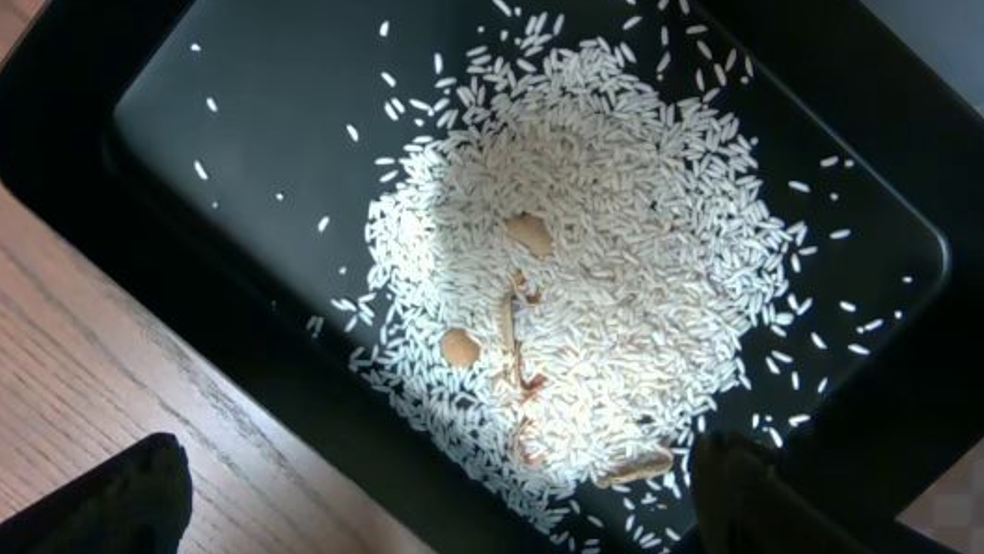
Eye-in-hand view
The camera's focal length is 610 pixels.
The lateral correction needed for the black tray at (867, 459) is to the right.
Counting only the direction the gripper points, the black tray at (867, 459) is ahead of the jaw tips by 0.067 m.
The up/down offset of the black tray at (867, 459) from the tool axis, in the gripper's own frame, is 0.067 m down.
